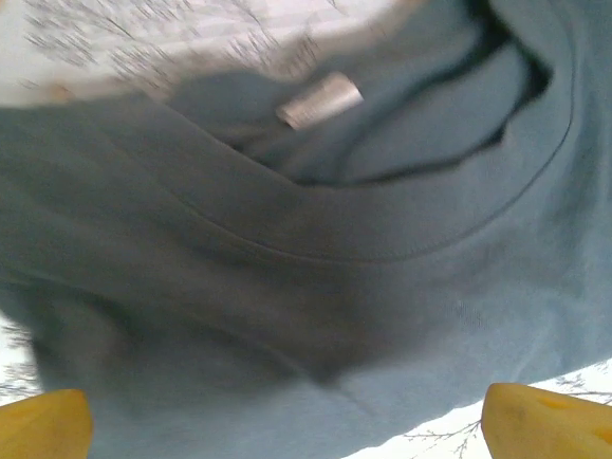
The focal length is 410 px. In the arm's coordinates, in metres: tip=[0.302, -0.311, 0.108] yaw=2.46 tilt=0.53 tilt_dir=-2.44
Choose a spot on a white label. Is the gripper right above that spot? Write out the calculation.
White label: at (317, 103)
Spot straight below the gripper: (266, 355)
Error right in the image: about 0.022 m
Error up in the image: about 0.099 m
Image right, in the arm's axes = (cos(yaw), sin(yaw)) = (cos(2.46), sin(2.46)) = (-0.777, 0.630)
Image up, in the arm's axes = (-sin(yaw), cos(yaw)) = (-0.630, -0.777)
Move = error right * image right + error up * image up = 0.022 * (-0.777, 0.630) + 0.099 * (-0.630, -0.777) = (-0.079, -0.063) m
Target = tip + move = (0.302, -0.311) + (-0.079, -0.063) = (0.223, -0.374) m
Length of the move = sqrt((-0.079)^2 + (-0.063)^2) = 0.101 m
Lined up (within 0.02 m)? 0.101 >= 0.02, so no
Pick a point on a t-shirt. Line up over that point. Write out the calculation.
T-shirt: at (265, 295)
Spot straight below the gripper: (266, 355)
Error right in the image: about 0.001 m
Error up in the image: about 0.023 m
Image right, in the arm's axes = (cos(yaw), sin(yaw)) = (cos(2.46), sin(2.46)) = (-0.777, 0.630)
Image up, in the arm's axes = (-sin(yaw), cos(yaw)) = (-0.630, -0.777)
Move = error right * image right + error up * image up = 0.001 * (-0.777, 0.630) + 0.023 * (-0.630, -0.777) = (-0.015, -0.017) m
Target = tip + move = (0.302, -0.311) + (-0.015, -0.017) = (0.287, -0.328) m
Length of the move = sqrt((-0.015)^2 + (-0.017)^2) = 0.023 m
Lined up before the move (within 0.02 m)? 0.023 >= 0.02, so no
